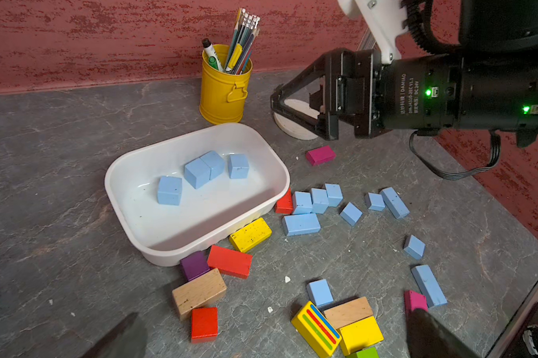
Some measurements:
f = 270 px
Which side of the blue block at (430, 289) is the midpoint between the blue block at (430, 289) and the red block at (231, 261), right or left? Left
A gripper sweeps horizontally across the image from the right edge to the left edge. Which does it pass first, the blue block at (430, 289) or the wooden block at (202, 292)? The blue block
